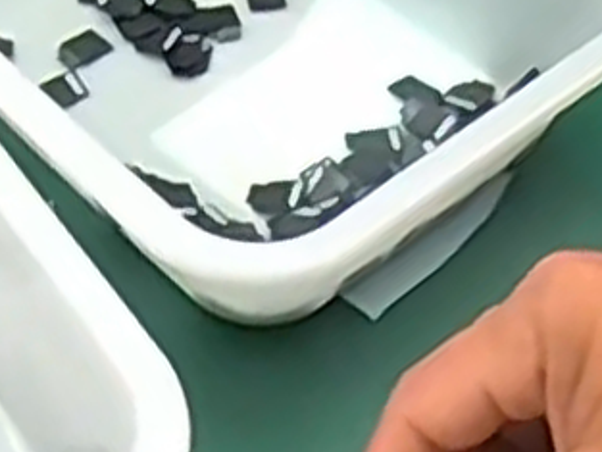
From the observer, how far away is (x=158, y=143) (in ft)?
1.398

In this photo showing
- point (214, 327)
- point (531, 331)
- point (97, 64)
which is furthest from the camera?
point (97, 64)

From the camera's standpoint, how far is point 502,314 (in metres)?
0.269

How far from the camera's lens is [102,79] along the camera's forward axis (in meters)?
0.445

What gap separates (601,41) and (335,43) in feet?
0.365

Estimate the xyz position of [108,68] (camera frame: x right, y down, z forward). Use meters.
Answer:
(-0.067, -0.055, 0.449)

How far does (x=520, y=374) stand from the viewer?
0.866 feet

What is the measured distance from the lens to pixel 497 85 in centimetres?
44.8

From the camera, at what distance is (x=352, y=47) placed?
0.467 metres

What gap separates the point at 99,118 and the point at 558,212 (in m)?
0.155

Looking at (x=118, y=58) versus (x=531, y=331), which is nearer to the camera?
(x=531, y=331)

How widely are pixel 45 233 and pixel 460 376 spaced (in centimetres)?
11.2

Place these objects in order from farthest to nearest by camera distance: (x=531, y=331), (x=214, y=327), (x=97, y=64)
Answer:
1. (x=97, y=64)
2. (x=214, y=327)
3. (x=531, y=331)

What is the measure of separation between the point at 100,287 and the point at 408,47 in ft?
0.634

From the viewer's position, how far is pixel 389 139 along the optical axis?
428 mm

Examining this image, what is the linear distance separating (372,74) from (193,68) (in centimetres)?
6.3

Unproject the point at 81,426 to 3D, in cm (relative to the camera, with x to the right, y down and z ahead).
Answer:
(-5.6, 5.1, 33.4)

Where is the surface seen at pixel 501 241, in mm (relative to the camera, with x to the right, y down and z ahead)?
(63, 5, 414)

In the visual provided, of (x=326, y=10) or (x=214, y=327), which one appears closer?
(x=214, y=327)

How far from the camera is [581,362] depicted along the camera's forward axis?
25.9 cm

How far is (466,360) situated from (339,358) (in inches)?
4.48

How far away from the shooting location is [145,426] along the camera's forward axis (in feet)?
0.946

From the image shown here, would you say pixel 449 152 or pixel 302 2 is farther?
pixel 302 2
